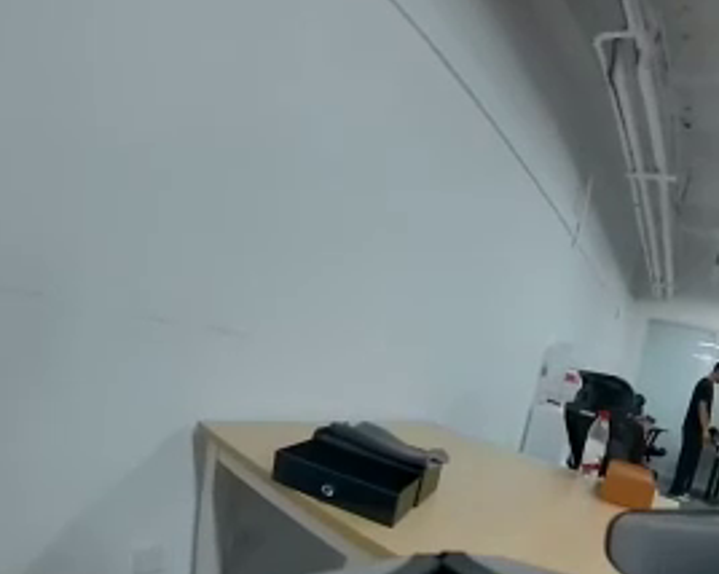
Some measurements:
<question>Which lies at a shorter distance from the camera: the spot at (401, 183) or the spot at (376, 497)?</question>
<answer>The spot at (376, 497)</answer>
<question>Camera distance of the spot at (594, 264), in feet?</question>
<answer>9.8 feet</answer>
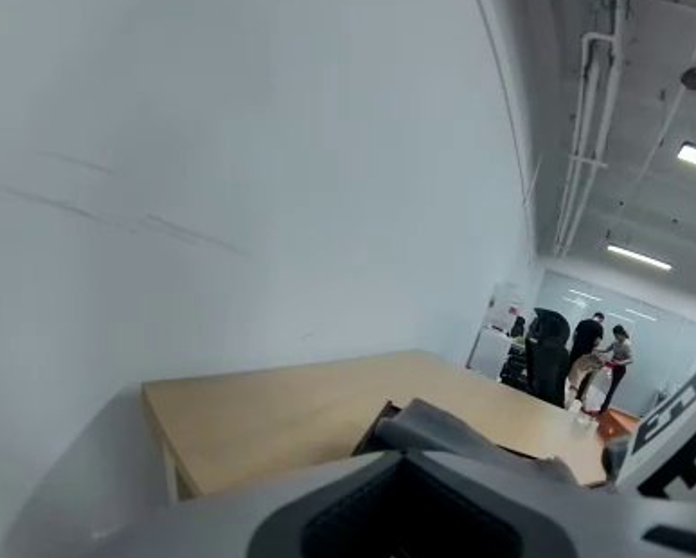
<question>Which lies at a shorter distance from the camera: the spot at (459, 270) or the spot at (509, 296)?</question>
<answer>The spot at (459, 270)</answer>
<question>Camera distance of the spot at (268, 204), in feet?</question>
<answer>1.5 feet</answer>
